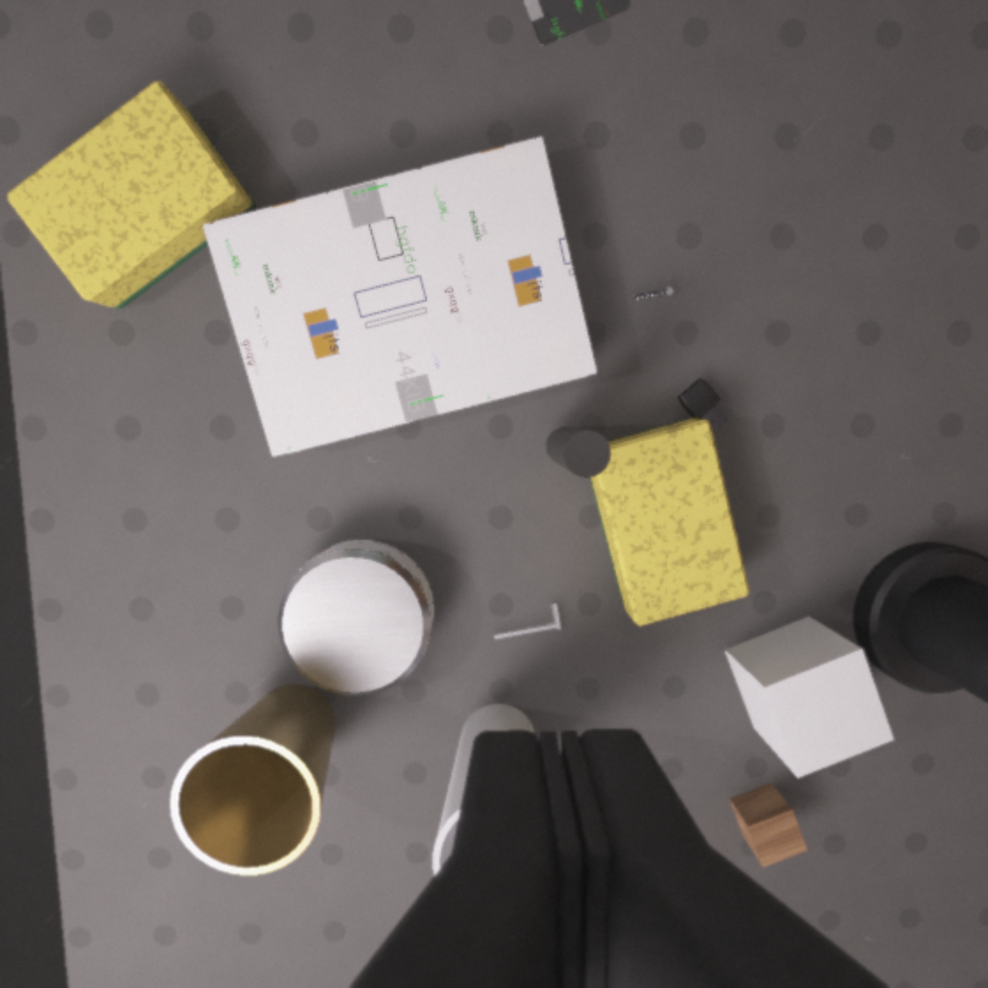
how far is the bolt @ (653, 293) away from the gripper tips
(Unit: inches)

That's about 12.9 in.

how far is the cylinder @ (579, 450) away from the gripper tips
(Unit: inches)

That's about 8.6 in.

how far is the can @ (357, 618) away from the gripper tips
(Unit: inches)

That's about 10.8 in.

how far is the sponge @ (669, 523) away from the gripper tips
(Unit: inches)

That's about 10.9 in.

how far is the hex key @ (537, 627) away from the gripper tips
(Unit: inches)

That's about 11.7 in.

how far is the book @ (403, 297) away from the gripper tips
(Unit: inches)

That's about 11.5 in.

